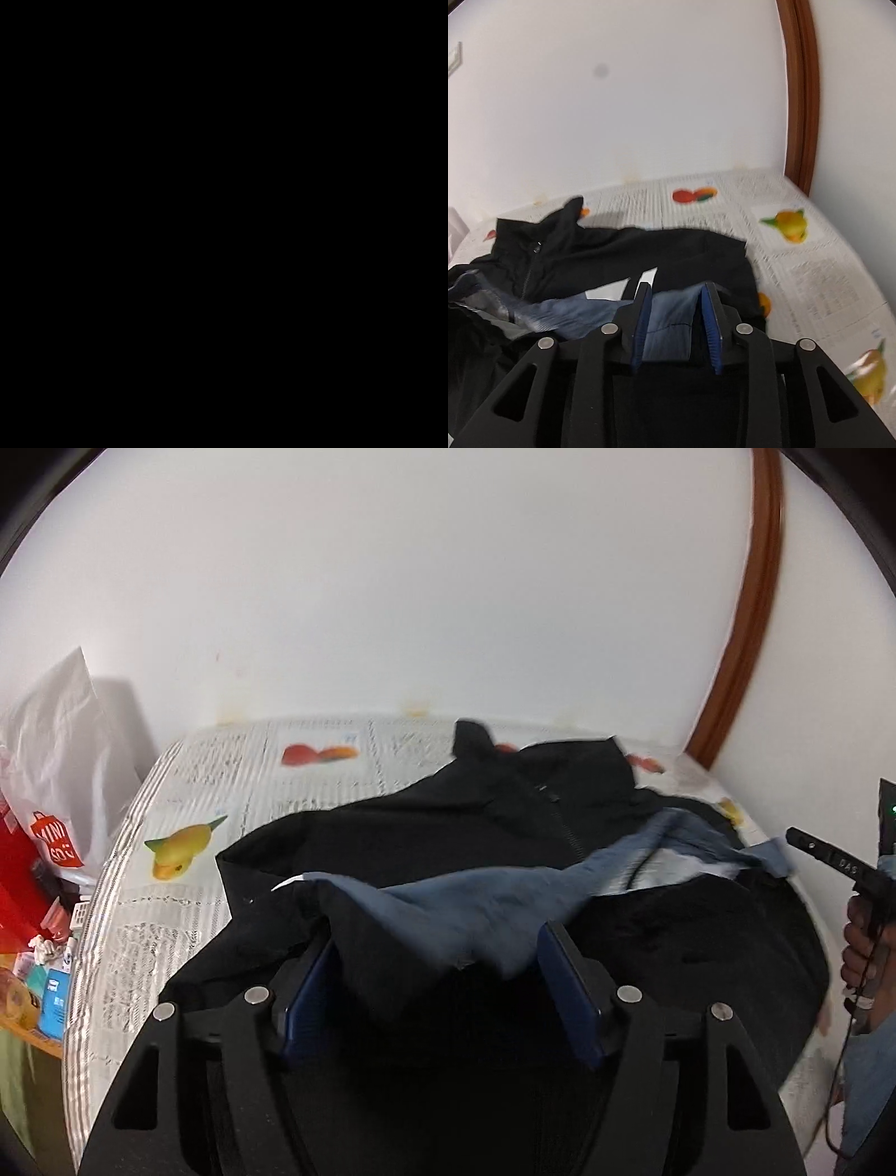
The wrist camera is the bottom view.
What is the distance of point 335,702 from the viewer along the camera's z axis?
386mm

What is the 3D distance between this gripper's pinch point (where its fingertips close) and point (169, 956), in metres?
0.179

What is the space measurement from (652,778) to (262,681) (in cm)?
54.8

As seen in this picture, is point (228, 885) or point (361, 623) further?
point (361, 623)

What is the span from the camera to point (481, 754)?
29.0 centimetres

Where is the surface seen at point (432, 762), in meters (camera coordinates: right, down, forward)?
(-0.011, -0.075, 0.350)

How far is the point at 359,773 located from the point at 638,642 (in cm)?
47.6

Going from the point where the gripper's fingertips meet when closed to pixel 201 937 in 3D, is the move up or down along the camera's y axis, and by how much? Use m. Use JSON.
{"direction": "down", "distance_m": 0.030}

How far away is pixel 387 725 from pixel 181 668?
27.7 centimetres

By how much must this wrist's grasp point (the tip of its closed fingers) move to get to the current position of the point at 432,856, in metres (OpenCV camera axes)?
(-0.007, -0.020, 0.096)

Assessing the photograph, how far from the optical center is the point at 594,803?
0.307 metres

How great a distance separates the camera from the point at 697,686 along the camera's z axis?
50.0cm

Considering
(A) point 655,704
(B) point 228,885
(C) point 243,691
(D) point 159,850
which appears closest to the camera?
(B) point 228,885

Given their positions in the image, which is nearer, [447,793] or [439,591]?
[447,793]

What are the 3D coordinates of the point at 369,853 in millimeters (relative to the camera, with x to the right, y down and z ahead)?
(-47, 11, 214)

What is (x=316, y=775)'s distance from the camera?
301 mm

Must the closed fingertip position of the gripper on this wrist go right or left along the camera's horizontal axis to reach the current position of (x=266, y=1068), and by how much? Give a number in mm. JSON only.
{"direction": "left", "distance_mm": 34}

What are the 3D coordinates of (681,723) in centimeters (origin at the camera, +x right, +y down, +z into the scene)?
(48.8, -22.8, 55.3)

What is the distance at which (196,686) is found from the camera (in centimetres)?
30.7

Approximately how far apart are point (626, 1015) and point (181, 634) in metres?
0.483

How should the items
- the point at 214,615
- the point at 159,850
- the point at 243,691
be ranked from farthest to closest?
the point at 243,691
the point at 214,615
the point at 159,850

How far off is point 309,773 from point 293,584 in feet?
0.723

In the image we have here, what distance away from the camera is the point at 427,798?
0.259 meters

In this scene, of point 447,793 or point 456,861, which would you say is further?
point 447,793

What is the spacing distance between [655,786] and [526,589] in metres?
0.326

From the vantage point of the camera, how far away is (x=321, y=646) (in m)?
0.333

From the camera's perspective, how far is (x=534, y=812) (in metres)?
0.275
